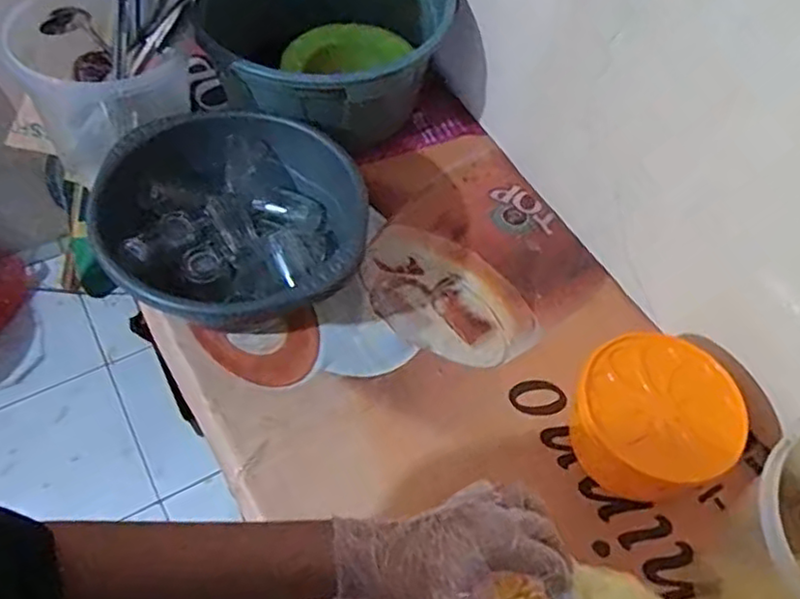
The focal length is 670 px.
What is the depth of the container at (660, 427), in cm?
84.8
